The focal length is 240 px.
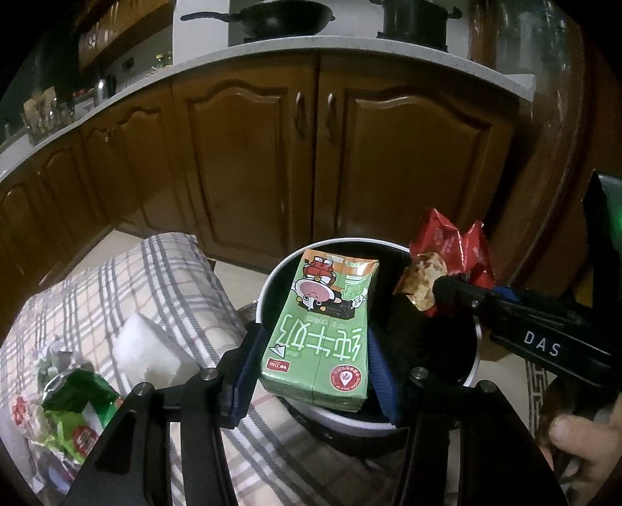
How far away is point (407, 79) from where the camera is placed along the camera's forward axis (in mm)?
366

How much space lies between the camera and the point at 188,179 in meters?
0.719

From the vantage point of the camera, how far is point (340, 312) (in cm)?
11.8

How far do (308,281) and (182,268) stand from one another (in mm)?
200

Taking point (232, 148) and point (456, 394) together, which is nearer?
point (456, 394)

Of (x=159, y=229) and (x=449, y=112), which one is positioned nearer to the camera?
(x=449, y=112)

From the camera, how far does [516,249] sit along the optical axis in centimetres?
41.5

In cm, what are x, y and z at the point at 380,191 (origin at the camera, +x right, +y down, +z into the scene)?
(16.7, -16.7, 55.8)

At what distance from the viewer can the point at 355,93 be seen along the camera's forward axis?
423 mm

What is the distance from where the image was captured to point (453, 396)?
0.061 metres

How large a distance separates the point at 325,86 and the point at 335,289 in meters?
0.489

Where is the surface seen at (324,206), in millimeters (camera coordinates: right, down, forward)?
(36, -146, 639)

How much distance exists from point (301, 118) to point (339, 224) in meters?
0.297

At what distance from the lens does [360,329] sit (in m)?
0.109

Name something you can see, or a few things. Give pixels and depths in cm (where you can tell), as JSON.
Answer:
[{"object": "plaid cloth", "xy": [155, 280], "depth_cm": 23.4}, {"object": "green wrapper", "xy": [78, 396]}, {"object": "green milk carton", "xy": [317, 331], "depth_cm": 10.9}, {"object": "open round trash bin", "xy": [268, 288]}]

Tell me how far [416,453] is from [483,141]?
1.912ft

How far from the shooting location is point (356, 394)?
0.281ft

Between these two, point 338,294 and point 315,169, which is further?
point 315,169
